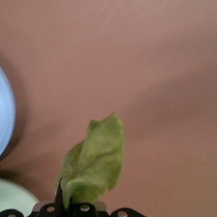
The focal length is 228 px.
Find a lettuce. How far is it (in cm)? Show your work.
Pixel: (96, 161)
Edges: (63, 207), (122, 126)
Span in pixels = sqrt((122 - 63)**2 + (207 - 126)**2) = 100 px
Actual span ~ 6.5 cm
Depth = focal length * actual span / span in pixels = 228 * 6.5 / 100 = 14.8 cm
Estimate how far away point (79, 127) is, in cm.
33.5
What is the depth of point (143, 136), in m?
0.352
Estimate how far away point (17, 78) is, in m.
0.307
